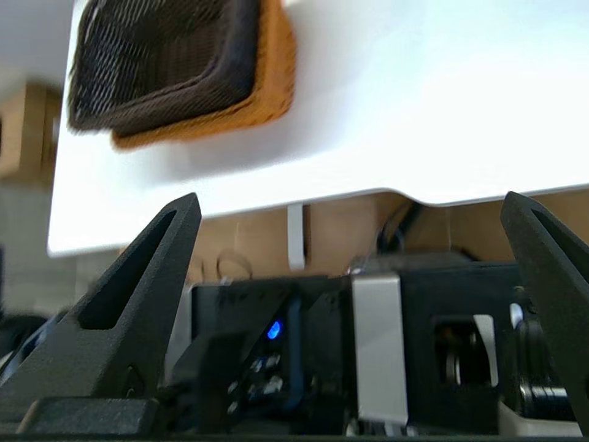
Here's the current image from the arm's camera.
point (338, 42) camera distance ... 49.6 centimetres
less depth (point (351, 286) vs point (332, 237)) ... point (351, 286)
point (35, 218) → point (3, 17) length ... 126.8 centimetres
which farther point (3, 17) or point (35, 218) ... point (35, 218)
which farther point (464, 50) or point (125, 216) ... point (125, 216)
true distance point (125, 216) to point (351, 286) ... 48.2 centimetres
